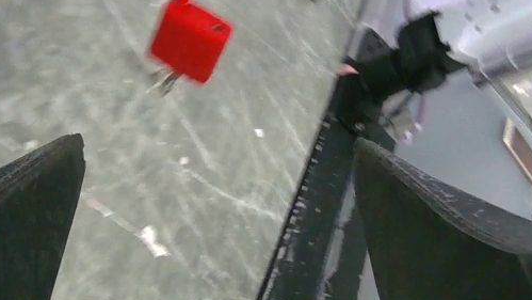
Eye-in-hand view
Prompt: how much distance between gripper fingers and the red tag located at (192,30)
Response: 0.078 m

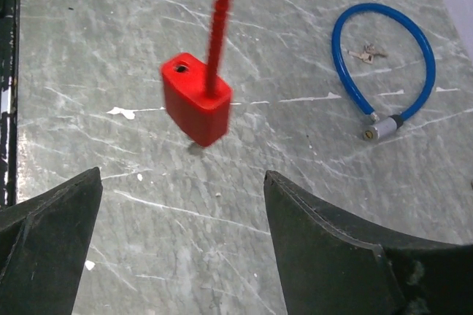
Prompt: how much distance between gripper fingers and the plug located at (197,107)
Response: 0.038 m

